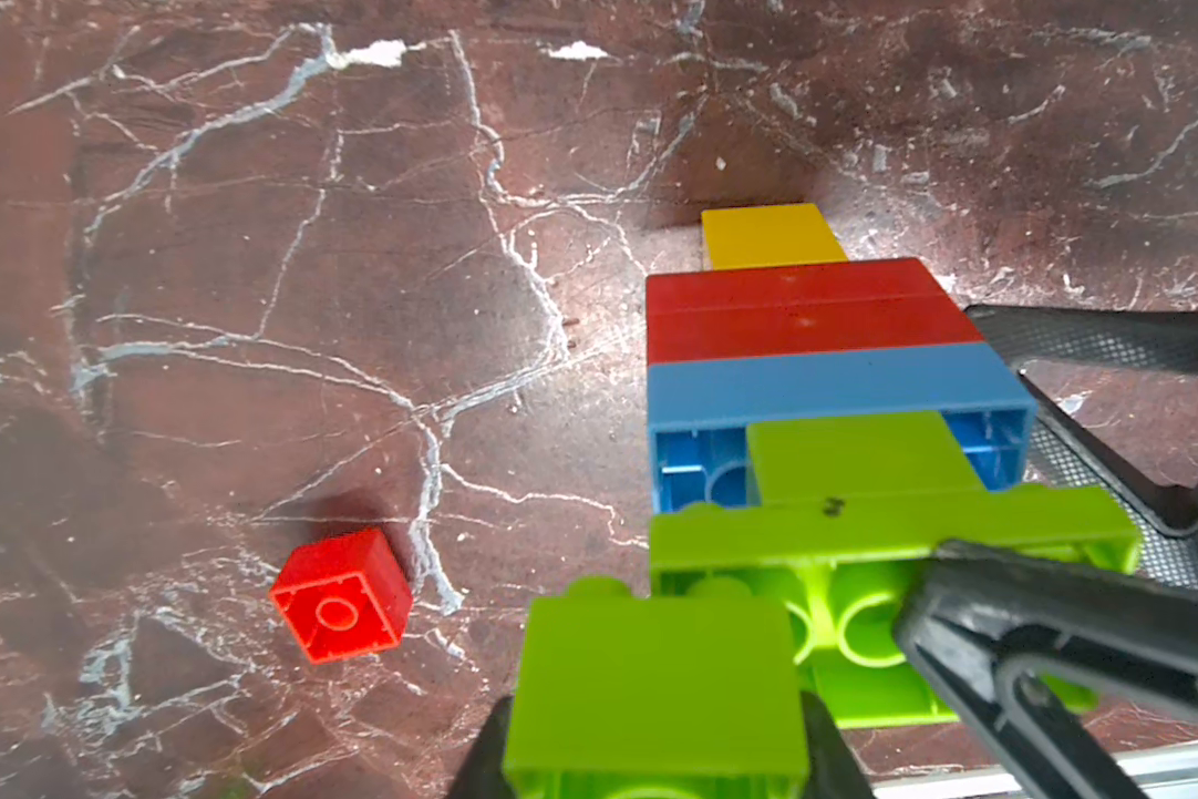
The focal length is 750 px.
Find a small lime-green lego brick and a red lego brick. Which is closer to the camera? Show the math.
Small lime-green lego brick: pixel (653, 754), depth ≈ 7.7 cm
Red lego brick: pixel (343, 596), depth ≈ 24.0 cm
Comparison: 7.7 < 24.0
Closer: small lime-green lego brick
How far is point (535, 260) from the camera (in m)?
0.218
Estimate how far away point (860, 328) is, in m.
0.143
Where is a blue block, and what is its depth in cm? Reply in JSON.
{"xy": [712, 398], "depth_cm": 12.8}
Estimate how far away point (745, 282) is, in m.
0.162
